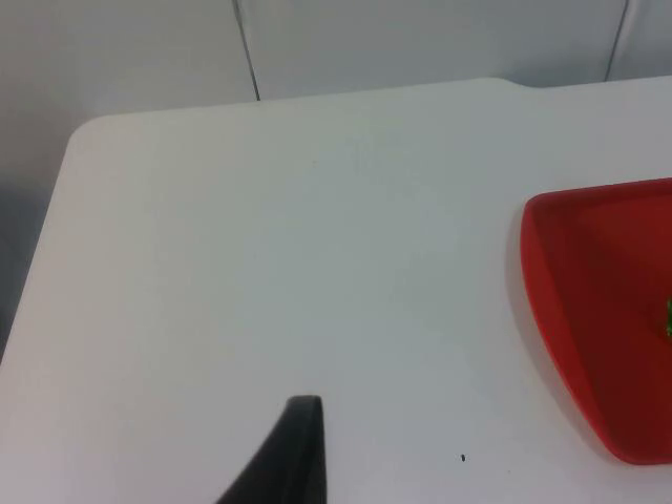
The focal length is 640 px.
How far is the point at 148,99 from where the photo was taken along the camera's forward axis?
72.9 cm

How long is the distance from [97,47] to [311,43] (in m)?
0.221

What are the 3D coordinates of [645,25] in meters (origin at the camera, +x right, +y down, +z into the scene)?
(0.323, -0.252, 0.687)

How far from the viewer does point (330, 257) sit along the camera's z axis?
59.0cm

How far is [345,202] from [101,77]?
0.308 meters

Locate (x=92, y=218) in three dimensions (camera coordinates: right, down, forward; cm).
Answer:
(-24.6, -4.4, 64.6)

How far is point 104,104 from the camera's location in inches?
28.79

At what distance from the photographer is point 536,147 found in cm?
65.6

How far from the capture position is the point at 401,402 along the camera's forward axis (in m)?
0.498

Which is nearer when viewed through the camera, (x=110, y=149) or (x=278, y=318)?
(x=278, y=318)

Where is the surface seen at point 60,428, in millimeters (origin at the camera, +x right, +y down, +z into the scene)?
(-219, 129, 508)

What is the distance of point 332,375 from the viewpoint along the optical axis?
51.6 cm

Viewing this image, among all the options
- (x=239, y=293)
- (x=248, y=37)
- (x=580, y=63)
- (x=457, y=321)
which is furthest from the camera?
(x=580, y=63)

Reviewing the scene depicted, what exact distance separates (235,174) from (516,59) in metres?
0.333

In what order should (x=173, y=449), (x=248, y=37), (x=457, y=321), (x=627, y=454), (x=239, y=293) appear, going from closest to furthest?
(x=627, y=454), (x=173, y=449), (x=457, y=321), (x=239, y=293), (x=248, y=37)

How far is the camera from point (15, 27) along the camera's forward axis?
0.650 meters

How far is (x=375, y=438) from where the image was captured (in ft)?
1.580

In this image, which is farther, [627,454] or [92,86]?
[92,86]

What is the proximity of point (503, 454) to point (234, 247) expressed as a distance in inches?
11.83

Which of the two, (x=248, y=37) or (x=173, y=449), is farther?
(x=248, y=37)

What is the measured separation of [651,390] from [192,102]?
54.7 cm

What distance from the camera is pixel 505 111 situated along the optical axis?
693 millimetres

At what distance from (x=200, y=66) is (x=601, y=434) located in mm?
530
